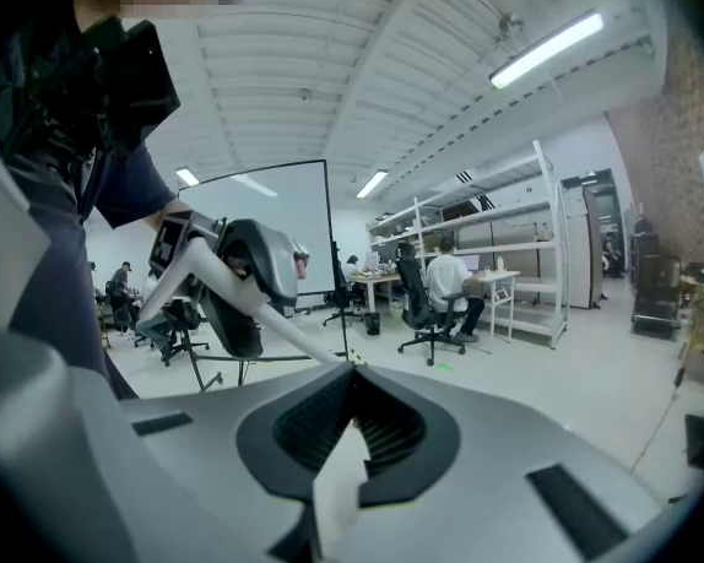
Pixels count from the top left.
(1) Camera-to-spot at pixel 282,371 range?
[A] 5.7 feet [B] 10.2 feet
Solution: A
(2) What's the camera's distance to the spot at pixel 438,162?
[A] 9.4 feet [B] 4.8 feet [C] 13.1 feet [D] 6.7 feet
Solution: A
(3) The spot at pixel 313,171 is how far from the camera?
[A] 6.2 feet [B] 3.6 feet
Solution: B
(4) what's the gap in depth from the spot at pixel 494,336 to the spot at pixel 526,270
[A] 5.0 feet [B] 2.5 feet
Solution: B
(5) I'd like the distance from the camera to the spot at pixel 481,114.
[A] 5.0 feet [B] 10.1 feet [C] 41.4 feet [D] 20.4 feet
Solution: A
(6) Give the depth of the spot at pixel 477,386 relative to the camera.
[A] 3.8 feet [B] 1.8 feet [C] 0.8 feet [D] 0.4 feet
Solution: A
